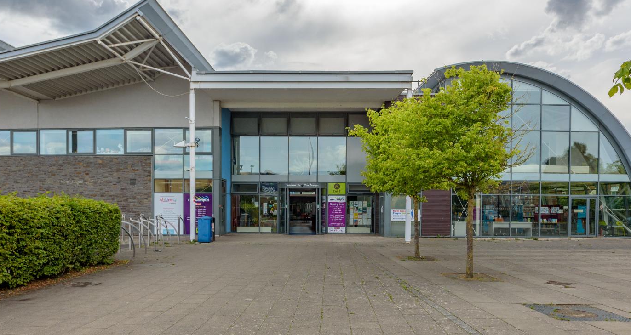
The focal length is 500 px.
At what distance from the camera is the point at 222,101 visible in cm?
2284

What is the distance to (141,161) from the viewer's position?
893 inches

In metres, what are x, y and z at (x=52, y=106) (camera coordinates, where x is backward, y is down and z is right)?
(-23.02, -2.90, -12.46)

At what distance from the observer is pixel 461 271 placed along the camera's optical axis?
473 inches

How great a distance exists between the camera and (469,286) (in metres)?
9.89

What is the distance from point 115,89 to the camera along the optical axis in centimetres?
2300

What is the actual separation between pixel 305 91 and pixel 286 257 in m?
8.51

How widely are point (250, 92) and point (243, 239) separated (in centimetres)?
628

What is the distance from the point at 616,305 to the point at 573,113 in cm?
1781

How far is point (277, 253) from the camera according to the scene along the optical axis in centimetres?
1563

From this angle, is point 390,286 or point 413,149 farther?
point 413,149

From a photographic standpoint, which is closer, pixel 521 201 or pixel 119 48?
pixel 119 48

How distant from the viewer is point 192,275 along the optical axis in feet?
35.5

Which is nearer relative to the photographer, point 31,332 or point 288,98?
point 31,332

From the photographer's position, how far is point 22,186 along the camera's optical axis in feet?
75.2

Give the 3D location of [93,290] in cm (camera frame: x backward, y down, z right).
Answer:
(-877, 219, -394)

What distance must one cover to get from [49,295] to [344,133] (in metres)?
17.6

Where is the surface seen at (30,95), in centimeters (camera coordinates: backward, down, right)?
(-2231, -332, -1312)

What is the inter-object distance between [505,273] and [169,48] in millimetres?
15109

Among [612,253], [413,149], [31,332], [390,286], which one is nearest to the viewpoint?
[31,332]

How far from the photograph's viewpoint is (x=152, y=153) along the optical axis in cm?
2270

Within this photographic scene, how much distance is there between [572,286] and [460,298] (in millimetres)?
3103

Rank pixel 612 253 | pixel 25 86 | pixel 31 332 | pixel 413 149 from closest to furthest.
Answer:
1. pixel 31 332
2. pixel 413 149
3. pixel 612 253
4. pixel 25 86
